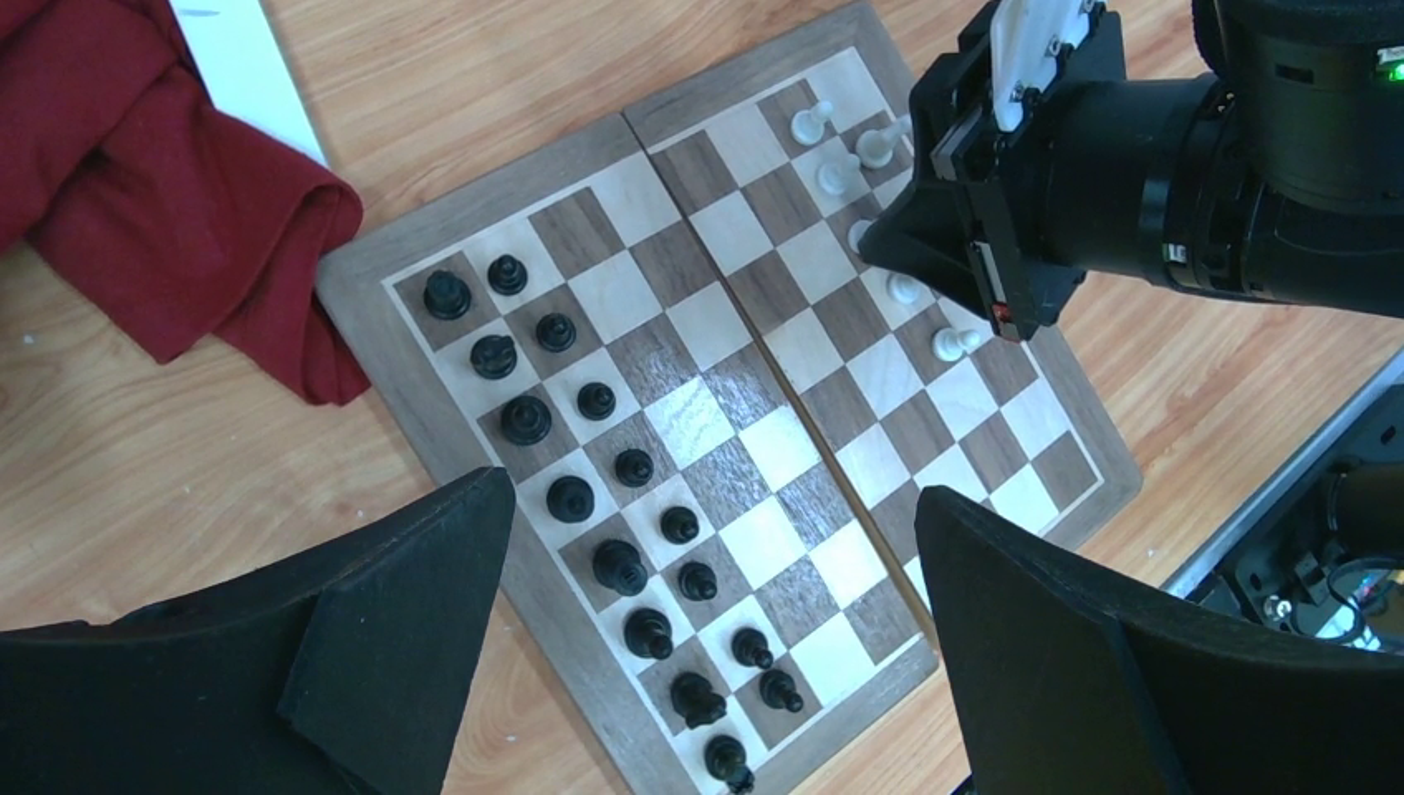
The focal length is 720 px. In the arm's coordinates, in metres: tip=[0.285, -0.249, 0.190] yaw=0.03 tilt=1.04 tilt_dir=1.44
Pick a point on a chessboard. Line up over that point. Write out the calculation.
Chessboard: at (699, 346)
Where the gripper would land: (618, 499)
Offset right in the image ≈ 0.032 m
Offset up in the image ≈ 0.066 m
Image right, in the arm's axes = (cos(yaw), sin(yaw)) = (cos(0.03), sin(0.03)) = (1.000, 0.030)
Image up, in the arm's axes = (-sin(yaw), cos(yaw)) = (-0.030, 1.000)
Move = offset right * image right + offset up * image up = 0.032 * (1.000, 0.030) + 0.066 * (-0.030, 1.000) = (0.030, 0.067) m
Goal = tip + move = (0.285, -0.249) + (0.030, 0.067) = (0.315, -0.182) m
Length of the move = sqrt(0.030^2 + 0.067^2) = 0.073 m
Lined up to begin with (within 0.02 m)? 0.073 >= 0.02, so no
